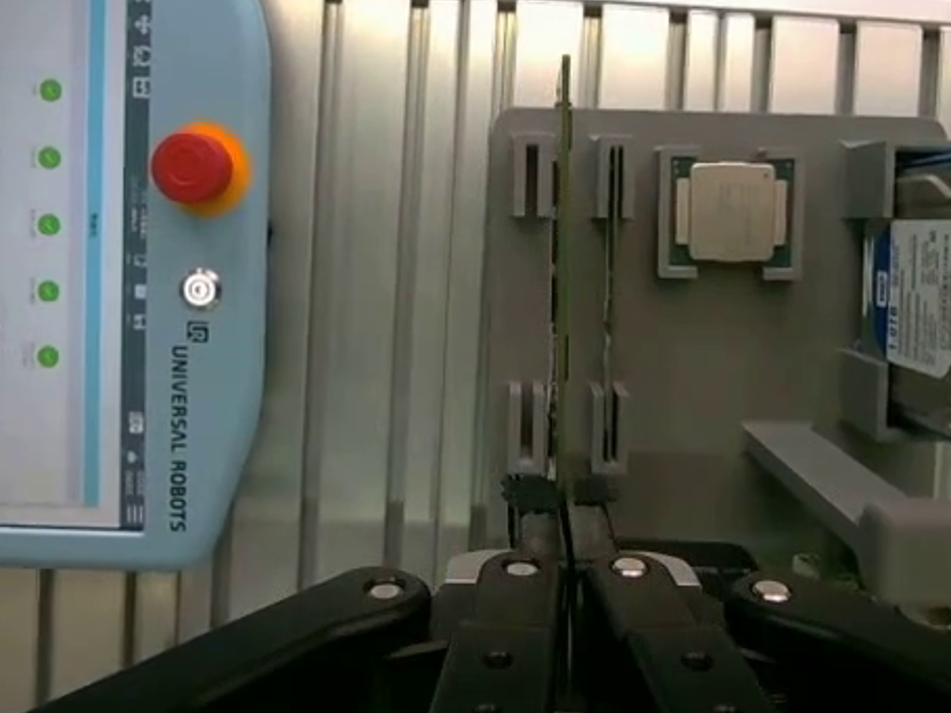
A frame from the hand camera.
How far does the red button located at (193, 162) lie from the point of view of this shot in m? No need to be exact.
0.32 m
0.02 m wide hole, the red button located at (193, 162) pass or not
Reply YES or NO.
NO
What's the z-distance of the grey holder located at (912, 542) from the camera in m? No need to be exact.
0.24 m
